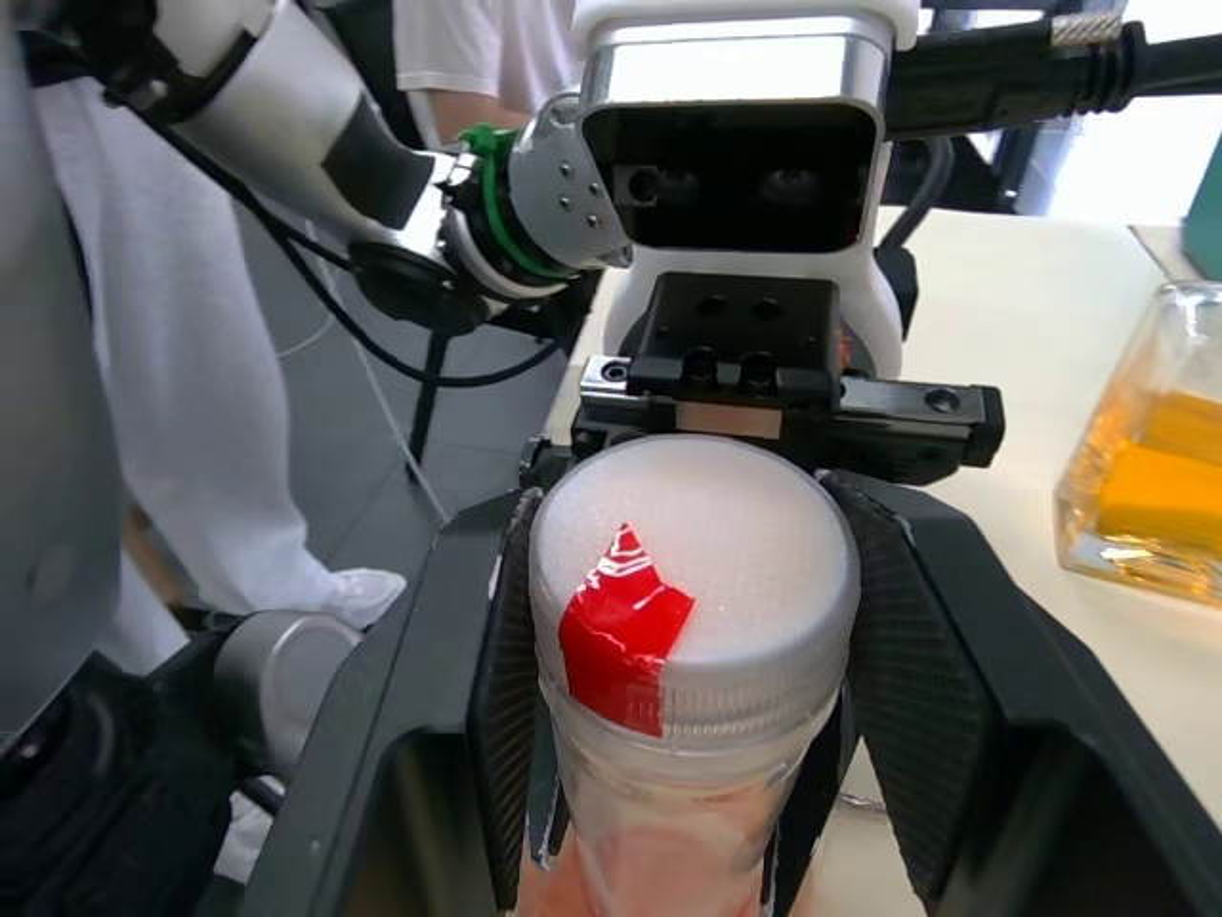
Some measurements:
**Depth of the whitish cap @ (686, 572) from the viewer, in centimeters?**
8.2 centimeters.

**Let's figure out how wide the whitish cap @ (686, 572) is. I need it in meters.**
0.034 meters.

